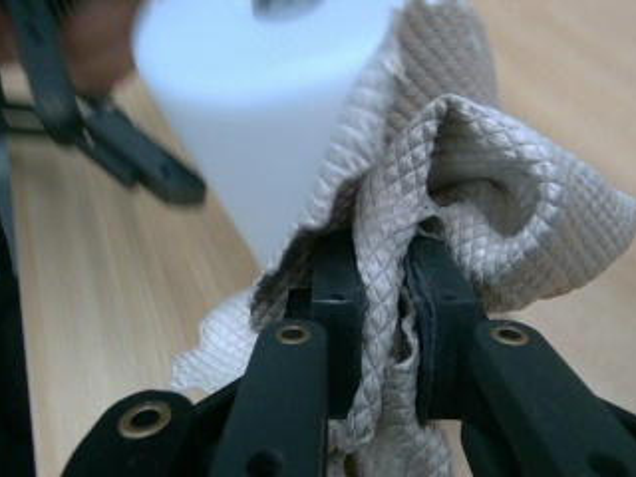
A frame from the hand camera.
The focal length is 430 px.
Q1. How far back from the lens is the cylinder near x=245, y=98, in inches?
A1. 3.6 inches.

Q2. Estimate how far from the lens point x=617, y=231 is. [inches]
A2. It's about 4.2 inches away.

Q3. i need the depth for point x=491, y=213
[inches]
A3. It's about 4.0 inches away.

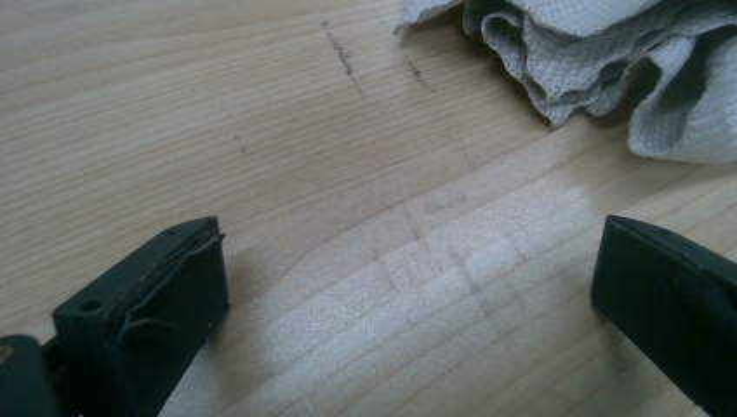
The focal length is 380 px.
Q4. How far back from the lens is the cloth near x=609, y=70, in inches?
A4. 4.5 inches.

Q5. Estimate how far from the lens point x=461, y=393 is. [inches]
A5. It's about 3.3 inches away.

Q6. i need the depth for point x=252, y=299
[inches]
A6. It's about 3.7 inches away.

